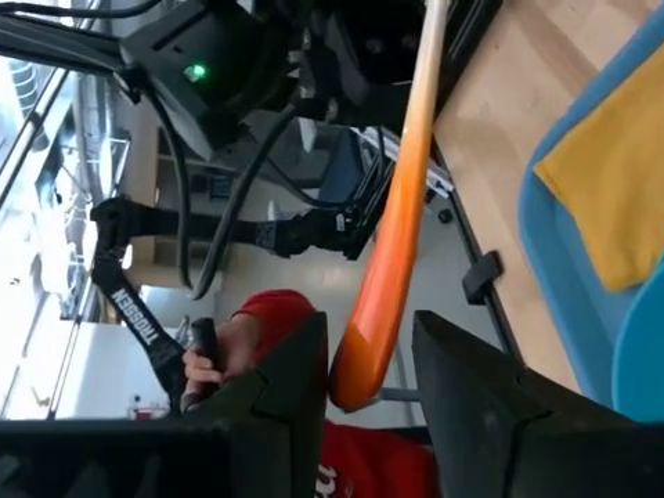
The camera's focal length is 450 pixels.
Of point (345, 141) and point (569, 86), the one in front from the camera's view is point (569, 86).
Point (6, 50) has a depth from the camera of 452mm.
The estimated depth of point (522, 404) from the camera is 62mm.
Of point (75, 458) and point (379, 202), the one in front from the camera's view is point (75, 458).
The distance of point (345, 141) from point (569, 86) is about 1703mm.
